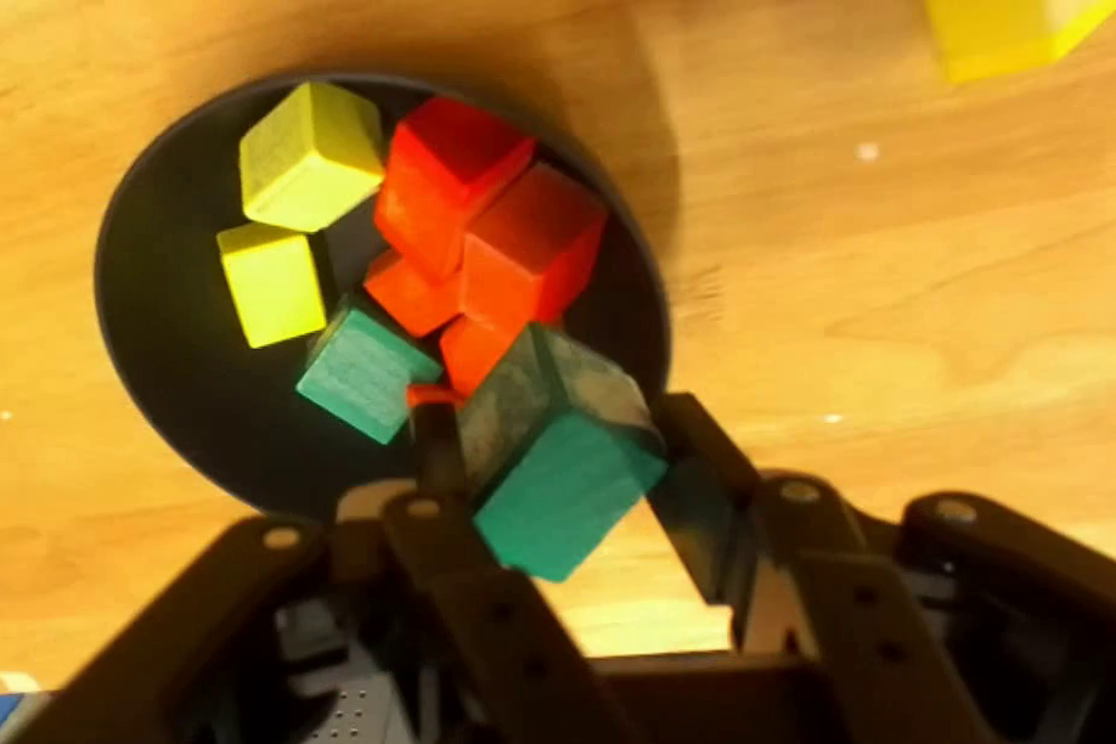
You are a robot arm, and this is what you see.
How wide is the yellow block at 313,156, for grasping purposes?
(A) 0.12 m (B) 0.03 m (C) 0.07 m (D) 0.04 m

(D) 0.04 m

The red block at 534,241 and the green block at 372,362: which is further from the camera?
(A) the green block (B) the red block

(A) the green block

